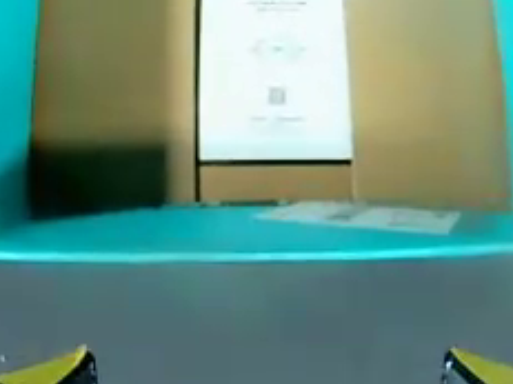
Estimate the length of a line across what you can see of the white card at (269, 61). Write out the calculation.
Physical size ≈ 11.1 cm
Endpoints: (200, 61), (347, 61)
Size in the image = 347 − 200 = 147 px
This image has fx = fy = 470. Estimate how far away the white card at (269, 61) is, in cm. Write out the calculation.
Depth = focal length × physical size ÷ size in the image = 470 × 11.1 ÷ 147 = 35.5 cm
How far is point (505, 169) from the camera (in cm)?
34.7
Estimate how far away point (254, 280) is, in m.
0.35
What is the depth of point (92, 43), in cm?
34.0
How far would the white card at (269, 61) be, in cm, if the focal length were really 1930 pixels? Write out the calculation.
Depth = focal length × physical size ÷ size in the image = 1930 × 11.1 ÷ 147 = 145.7 cm
